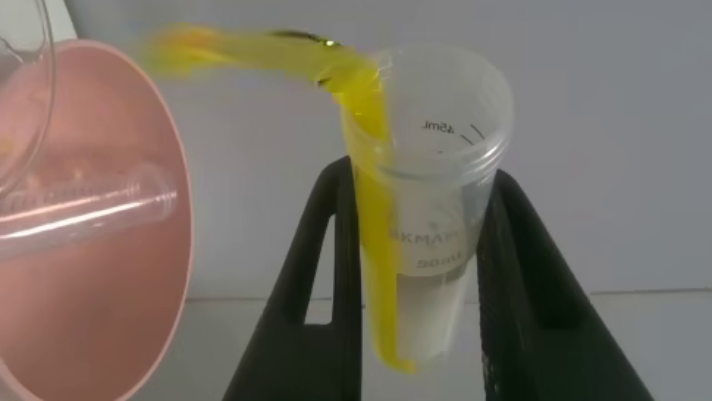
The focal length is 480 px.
Seen from the camera, the spot at pixel <618, 298> lies at a depth of 39 cm.
Seen from the camera, the pink bowl at <100, 318> lies at a depth of 24 cm.
Seen from the camera, the spot at pixel <182, 282> lies at a depth of 26 cm.
Seen from the camera, the spot at pixel <8, 44> lies at a depth of 24 cm.
Seen from the camera, the spot at pixel <518, 178> lies at a depth of 33 cm.
Seen from the camera, the spot at pixel <81, 243> lies at a depth of 25 cm.
The photo places the spot at pixel <149, 360> at a depth of 22 cm.
The z-distance from the camera to the spot at pixel <77, 391> is 19 cm.
